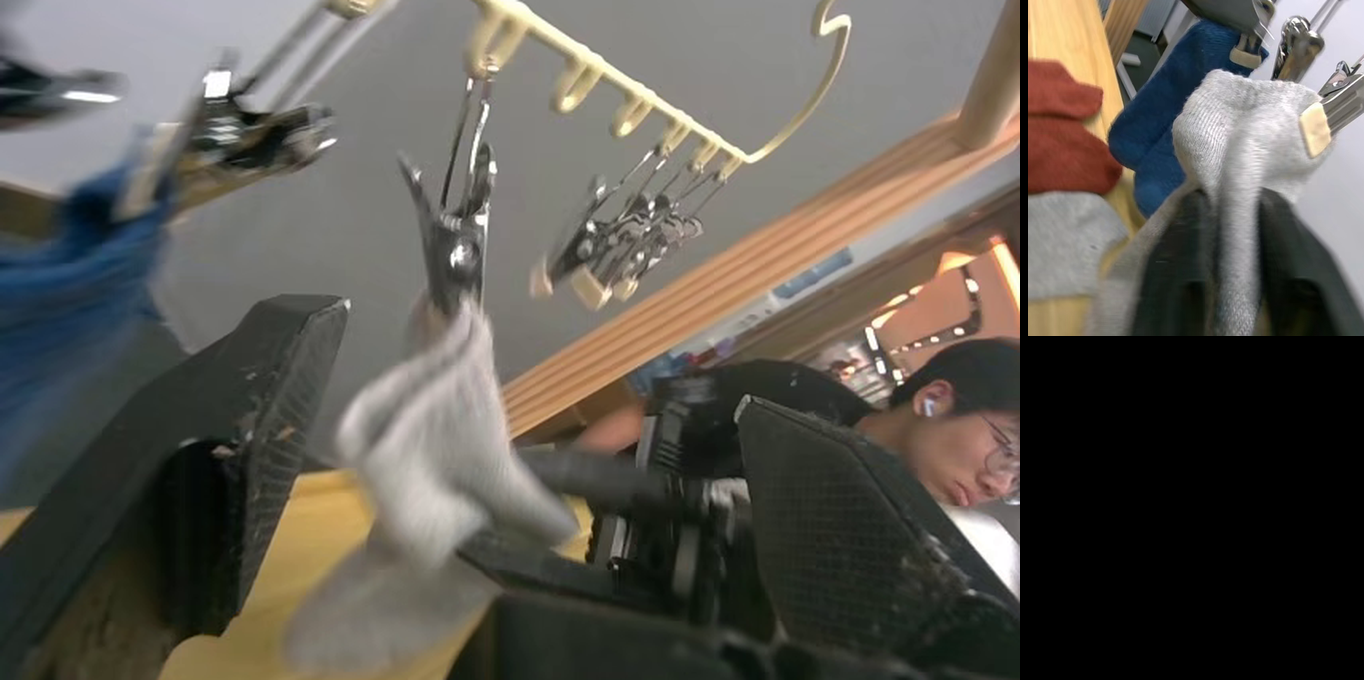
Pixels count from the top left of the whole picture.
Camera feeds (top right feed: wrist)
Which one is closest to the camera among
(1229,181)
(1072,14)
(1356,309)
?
(1356,309)

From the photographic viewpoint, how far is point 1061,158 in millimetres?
263

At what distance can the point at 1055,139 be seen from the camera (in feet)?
0.888

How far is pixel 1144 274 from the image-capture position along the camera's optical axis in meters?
0.064

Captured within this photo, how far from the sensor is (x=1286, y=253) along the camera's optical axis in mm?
63

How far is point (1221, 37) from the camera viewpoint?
15.1cm

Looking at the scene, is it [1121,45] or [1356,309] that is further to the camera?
[1121,45]

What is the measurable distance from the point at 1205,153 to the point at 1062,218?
0.628 ft

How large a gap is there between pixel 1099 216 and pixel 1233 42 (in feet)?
0.616

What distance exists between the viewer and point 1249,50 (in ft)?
0.507

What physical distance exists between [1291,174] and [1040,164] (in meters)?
0.230

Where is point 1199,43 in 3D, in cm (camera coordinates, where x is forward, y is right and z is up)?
(15.6, 0.2, 7.1)

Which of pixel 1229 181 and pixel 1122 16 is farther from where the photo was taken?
pixel 1122 16

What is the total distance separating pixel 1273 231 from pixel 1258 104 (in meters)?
0.051

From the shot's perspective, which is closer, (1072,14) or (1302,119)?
(1302,119)

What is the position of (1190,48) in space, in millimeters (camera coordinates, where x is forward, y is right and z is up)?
(162, -3, 71)

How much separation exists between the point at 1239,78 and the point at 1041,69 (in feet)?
0.962

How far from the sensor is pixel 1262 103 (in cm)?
10.0

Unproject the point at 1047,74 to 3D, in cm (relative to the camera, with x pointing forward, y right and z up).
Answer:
(31.1, -16.7, 10.5)

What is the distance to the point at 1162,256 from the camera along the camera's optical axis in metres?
0.065

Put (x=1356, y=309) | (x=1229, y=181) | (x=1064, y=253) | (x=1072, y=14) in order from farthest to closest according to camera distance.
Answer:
(x=1072, y=14)
(x=1064, y=253)
(x=1229, y=181)
(x=1356, y=309)

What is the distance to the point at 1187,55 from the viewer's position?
166 millimetres

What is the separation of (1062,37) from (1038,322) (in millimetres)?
343
